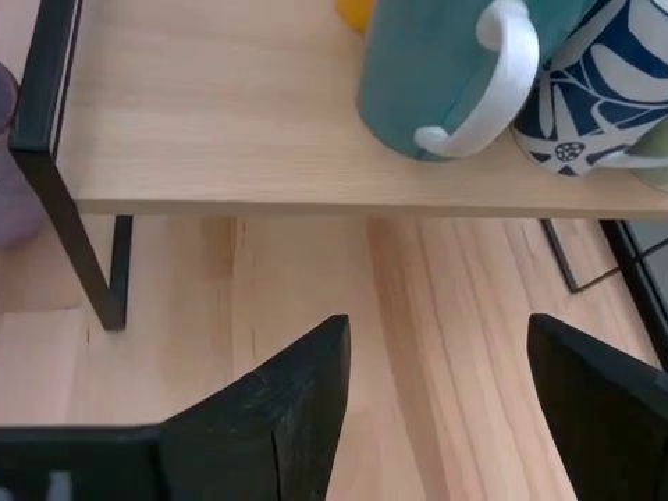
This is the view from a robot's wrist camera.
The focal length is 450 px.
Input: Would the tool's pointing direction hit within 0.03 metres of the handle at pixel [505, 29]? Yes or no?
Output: no
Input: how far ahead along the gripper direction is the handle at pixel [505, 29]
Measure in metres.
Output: 0.082
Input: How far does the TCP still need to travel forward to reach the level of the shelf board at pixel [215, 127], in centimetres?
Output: 13.0
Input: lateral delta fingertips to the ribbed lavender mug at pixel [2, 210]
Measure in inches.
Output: left by 9.7
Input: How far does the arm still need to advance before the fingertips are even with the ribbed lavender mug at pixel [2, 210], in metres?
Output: 0.158
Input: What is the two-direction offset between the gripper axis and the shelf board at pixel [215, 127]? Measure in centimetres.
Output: left by 10.2 / up by 3.6
